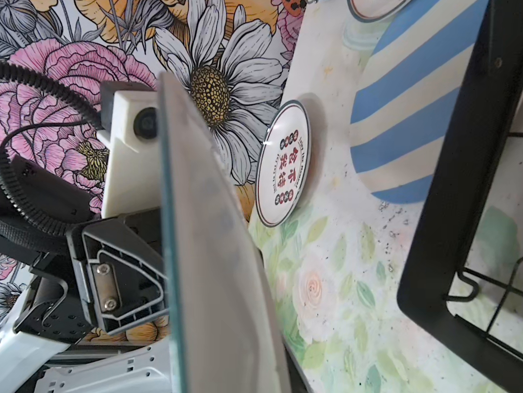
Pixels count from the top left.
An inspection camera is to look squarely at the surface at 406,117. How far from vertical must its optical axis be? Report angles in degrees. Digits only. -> 1
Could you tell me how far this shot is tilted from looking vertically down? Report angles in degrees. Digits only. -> 69
